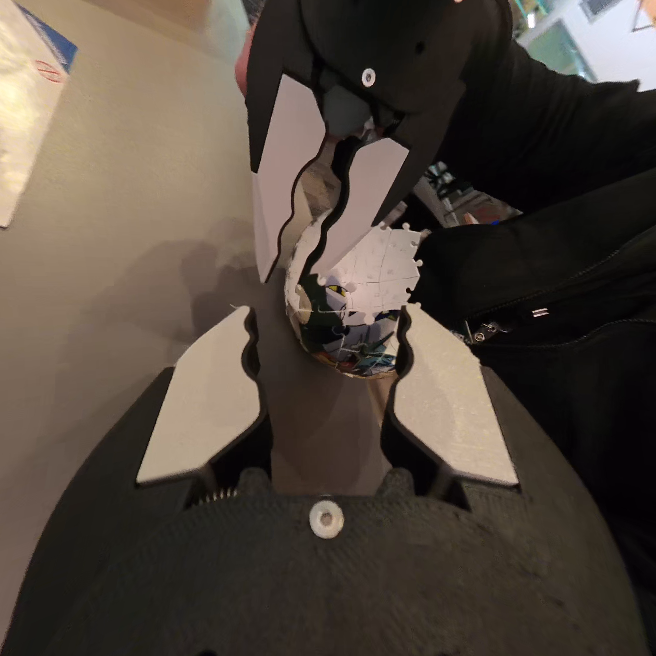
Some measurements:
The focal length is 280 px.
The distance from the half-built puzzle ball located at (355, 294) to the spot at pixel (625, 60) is 570.7 cm.
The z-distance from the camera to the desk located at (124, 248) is 15.8 cm.
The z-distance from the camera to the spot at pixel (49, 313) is 12.5 cm.
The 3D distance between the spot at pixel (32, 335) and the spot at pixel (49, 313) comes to 1.1 cm.
